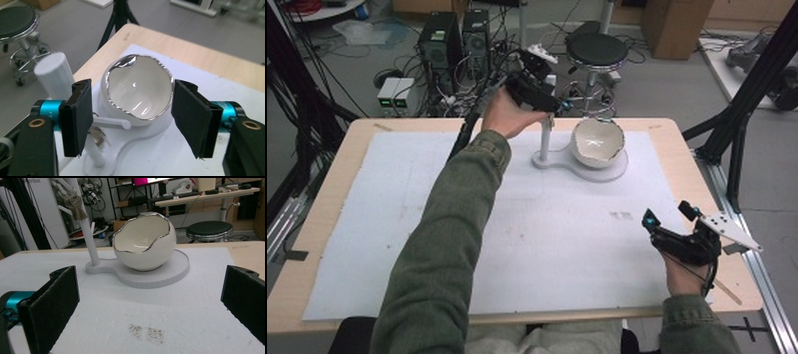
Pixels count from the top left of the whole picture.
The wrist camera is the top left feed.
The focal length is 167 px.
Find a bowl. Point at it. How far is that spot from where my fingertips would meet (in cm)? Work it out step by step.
Where the fingertips would meet: at (130, 95), depth ≈ 11.4 cm
Bowl: at (139, 90), depth ≈ 34.5 cm
Ahead = object depth − fingertip depth = 34.5 − 11.4 = 23.1 cm
Right of the fingertips ≈ 3.8 cm
Down from the fingertips ≈ 0.6 cm
Distance = √(ahead² + right² + down²) = √(23.1² + 3.8² + 0.6²) = 23.4 cm
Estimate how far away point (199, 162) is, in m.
0.296
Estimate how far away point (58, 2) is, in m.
2.023
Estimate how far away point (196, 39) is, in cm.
150.1
